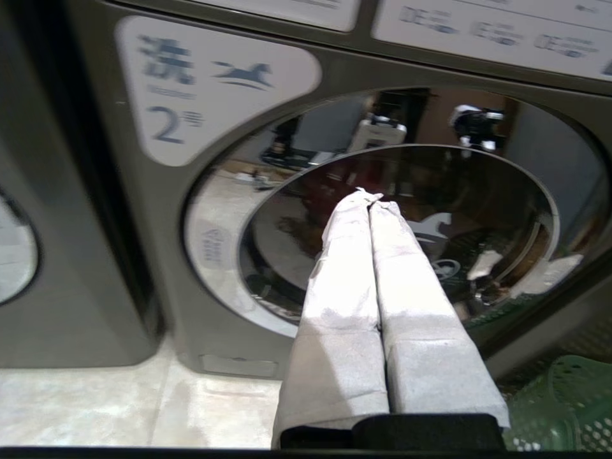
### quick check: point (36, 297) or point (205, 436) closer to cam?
point (36, 297)

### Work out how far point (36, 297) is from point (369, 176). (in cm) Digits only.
50.4

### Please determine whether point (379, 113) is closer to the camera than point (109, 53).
No.

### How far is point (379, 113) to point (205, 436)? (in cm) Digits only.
84.4

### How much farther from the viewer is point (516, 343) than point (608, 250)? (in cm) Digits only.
22.6

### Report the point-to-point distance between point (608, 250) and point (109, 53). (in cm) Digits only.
68.3

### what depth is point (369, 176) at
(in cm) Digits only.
46.6

